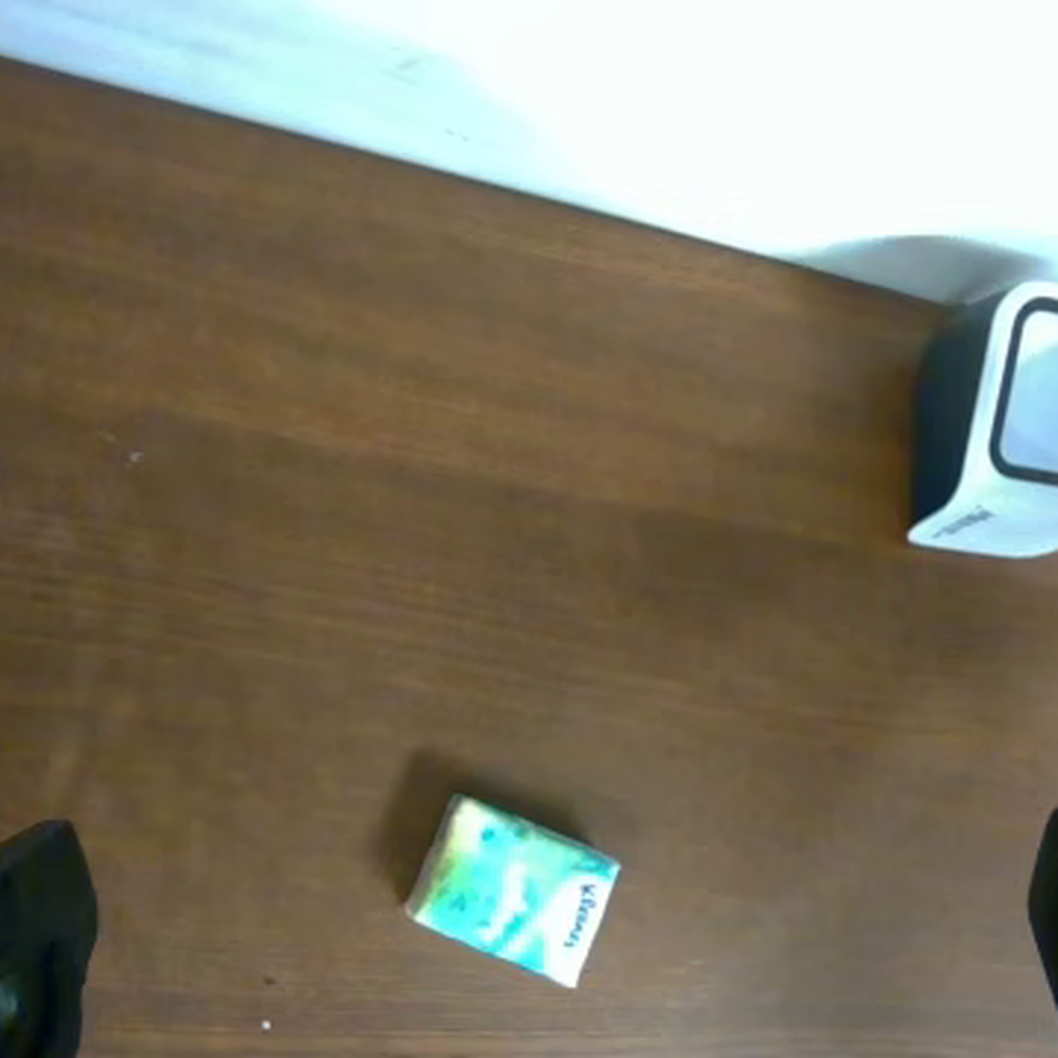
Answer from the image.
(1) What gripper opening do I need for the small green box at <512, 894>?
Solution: Around 5.3 centimetres across.
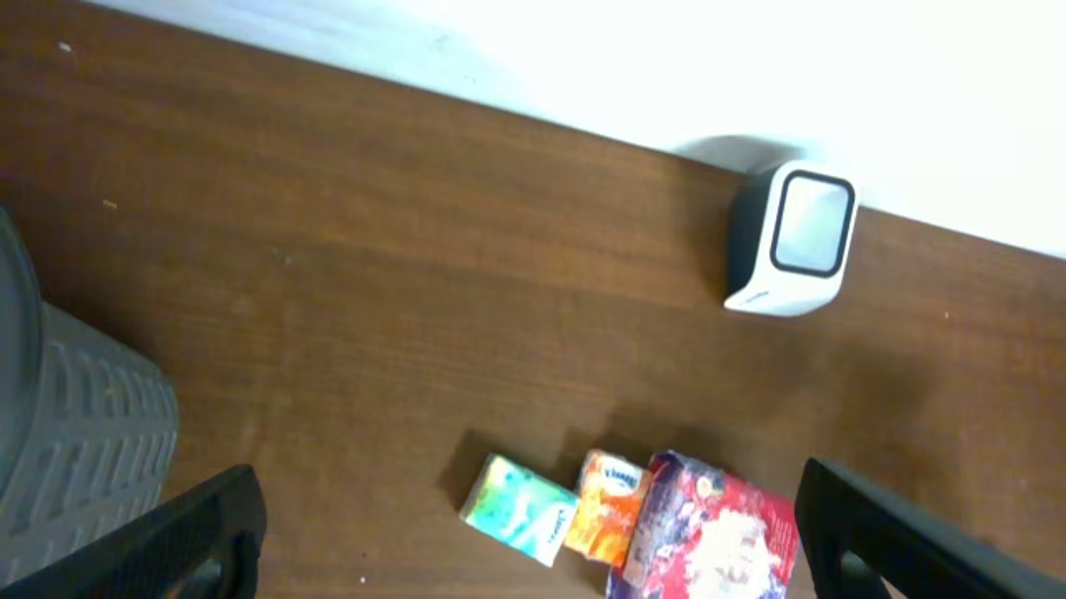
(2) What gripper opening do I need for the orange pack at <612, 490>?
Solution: Around 4.7 centimetres across.
